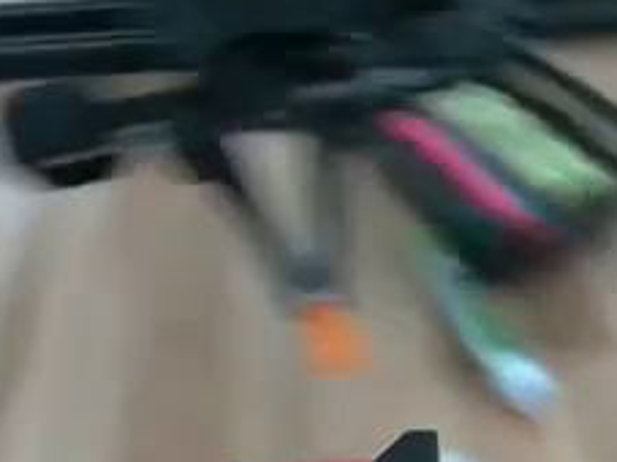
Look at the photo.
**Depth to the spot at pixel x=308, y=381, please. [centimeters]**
37.6 centimeters.

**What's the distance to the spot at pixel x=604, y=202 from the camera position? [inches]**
16.0 inches.

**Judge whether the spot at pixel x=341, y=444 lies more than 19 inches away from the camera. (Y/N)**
N.

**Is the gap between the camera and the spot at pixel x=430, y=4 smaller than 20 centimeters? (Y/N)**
N.

